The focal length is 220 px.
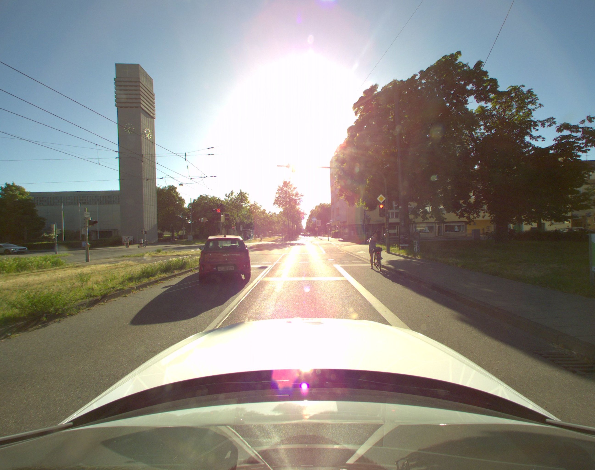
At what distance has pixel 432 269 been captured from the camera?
8012 mm

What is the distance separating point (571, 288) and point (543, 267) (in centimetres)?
305

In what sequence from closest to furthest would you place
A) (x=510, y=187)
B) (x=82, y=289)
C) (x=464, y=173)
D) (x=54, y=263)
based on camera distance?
(x=82, y=289) → (x=54, y=263) → (x=464, y=173) → (x=510, y=187)

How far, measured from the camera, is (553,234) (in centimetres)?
1891

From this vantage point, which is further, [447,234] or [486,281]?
[447,234]

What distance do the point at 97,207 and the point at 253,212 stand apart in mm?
43324

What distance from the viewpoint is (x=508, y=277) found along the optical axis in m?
6.14

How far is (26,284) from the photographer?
722 cm

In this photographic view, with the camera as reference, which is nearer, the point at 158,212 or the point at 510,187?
the point at 510,187

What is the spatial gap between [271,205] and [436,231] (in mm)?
36564

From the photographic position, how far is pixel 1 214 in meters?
50.6

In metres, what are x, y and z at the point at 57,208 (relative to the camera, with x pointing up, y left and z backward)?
(6.97, 68.64, -62.46)

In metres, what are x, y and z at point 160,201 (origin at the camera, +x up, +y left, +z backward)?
(9.04, 40.33, -63.60)

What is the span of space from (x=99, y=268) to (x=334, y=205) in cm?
4534

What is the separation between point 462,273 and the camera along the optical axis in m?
7.07

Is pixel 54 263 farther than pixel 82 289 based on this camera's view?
Yes

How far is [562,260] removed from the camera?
8.02 meters

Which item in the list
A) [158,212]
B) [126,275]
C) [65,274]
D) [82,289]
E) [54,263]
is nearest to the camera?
[82,289]

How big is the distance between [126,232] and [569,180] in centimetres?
9237

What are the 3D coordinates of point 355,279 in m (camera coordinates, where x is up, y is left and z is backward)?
(-1.49, -1.78, -7.38)

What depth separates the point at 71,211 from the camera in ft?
205

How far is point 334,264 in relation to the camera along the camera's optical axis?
1072cm

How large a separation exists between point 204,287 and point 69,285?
3.99 meters
